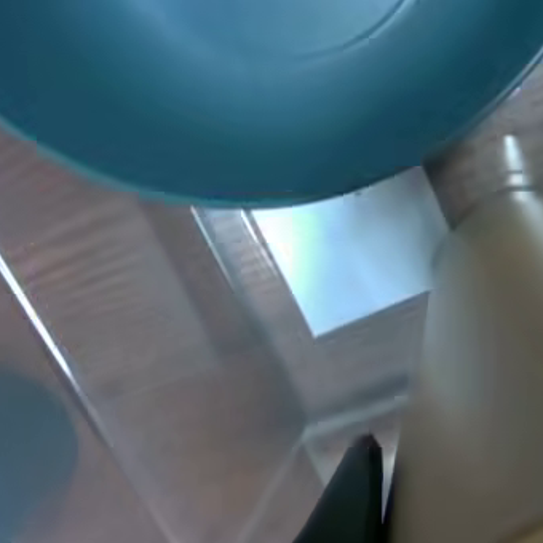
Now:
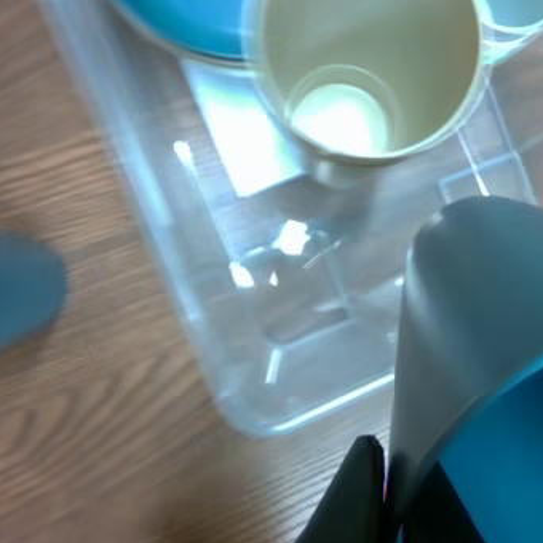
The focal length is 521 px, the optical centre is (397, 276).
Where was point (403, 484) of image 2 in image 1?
on the gripper
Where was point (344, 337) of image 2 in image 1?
hidden
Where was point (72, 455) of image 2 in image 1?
out of view
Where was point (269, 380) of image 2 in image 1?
out of view
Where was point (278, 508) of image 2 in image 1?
out of view
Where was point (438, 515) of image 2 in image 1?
on the gripper
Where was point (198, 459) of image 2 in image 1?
out of view
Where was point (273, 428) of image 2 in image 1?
out of view
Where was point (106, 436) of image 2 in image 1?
out of view
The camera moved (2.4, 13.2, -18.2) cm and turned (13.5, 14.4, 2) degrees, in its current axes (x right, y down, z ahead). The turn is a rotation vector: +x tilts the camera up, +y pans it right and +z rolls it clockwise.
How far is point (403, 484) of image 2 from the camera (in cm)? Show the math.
In image 1: it moves with the camera, so can't triangulate
Depth ≈ 7.3 cm
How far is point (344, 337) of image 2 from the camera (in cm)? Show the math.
In image 1: hidden, so can't triangulate
Depth ≈ 40.3 cm
